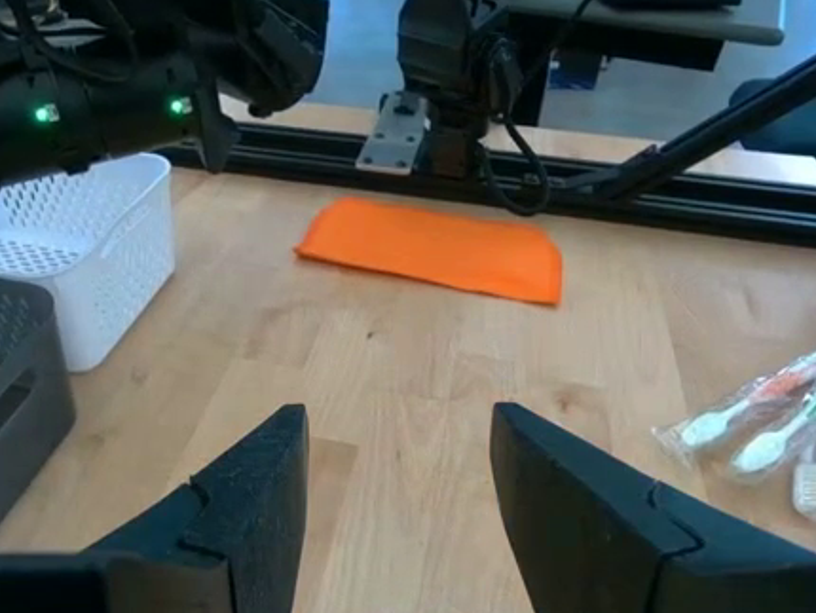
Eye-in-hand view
the white basket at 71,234 offset from gripper (L/R)	Left: 22.5 cm.
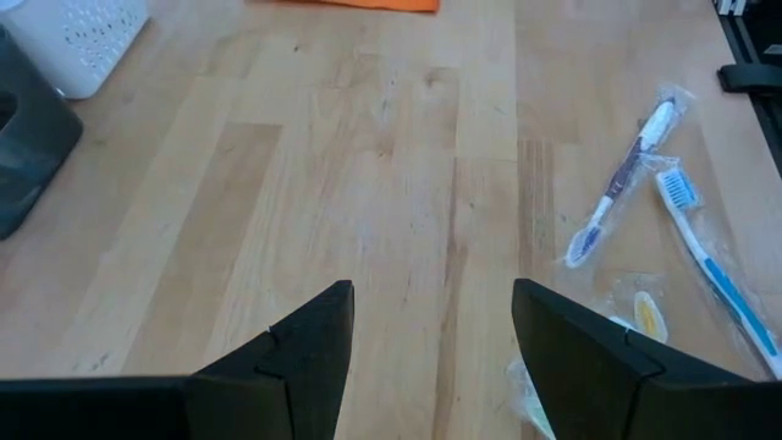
the white basket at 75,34 offset from gripper (L/R)	Left: 26.3 cm.
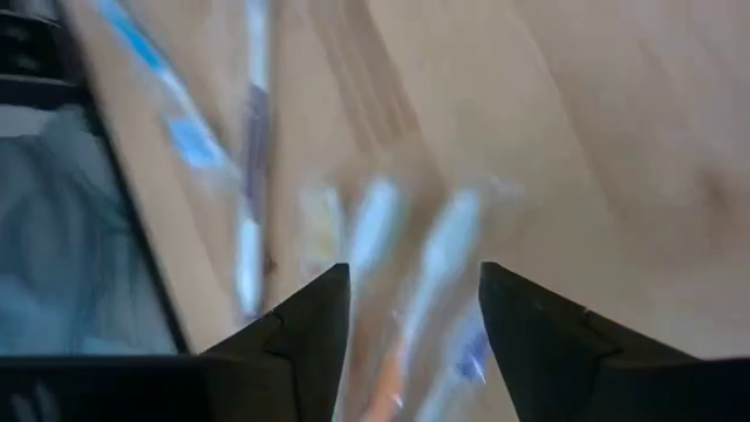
the toothbrush at 451,240 offset from gripper (L/R)	Right: 1.5 cm.
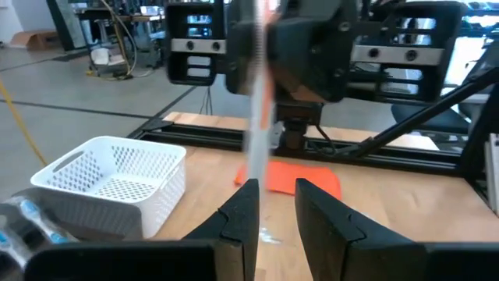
the toothbrush at 58,236 offset from gripper (L/R)	Left: 26.0 cm.
